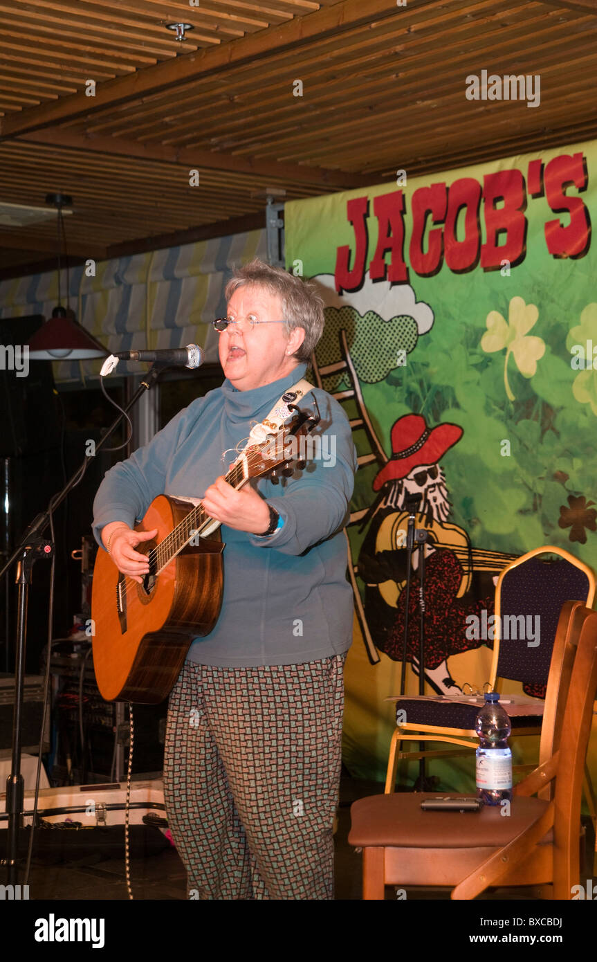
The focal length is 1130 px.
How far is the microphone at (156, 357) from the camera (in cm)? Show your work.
Opposite edges: (119, 360), (204, 352)
True size parallel to the image plane ≈ 21.7 cm
Apparent size = √((204 − 119)² + (360 − 352)²) = 85 px
Distance = focal length × true size ÷ apparent size = 1130 × 21.7 ÷ 85 = 288.5 cm
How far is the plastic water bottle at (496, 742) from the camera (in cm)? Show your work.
Opposite edges: (494, 692), (493, 806)
True size parallel to the image plane ≈ 24.6 cm
Apparent size = √((494 − 493)² + (806 − 692)²) = 114 px
Distance = focal length × true size ÷ apparent size = 1130 × 24.6 ÷ 114 = 243.8 cm
